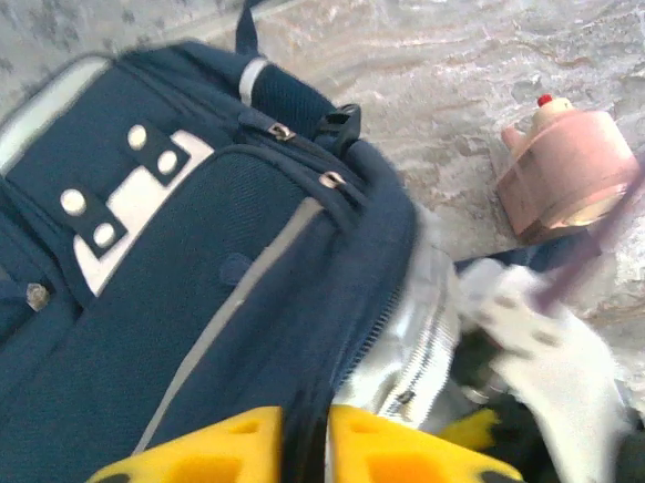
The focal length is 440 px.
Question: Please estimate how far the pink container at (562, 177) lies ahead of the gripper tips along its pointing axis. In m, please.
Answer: about 0.212m

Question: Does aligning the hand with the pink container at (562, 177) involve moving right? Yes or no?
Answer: yes

